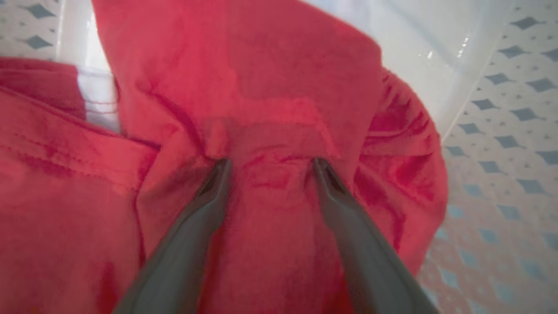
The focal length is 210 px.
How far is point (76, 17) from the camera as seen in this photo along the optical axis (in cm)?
9.6

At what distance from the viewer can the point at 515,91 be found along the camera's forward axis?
0.123 meters

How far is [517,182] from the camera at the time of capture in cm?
10.8

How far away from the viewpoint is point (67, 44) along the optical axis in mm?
99
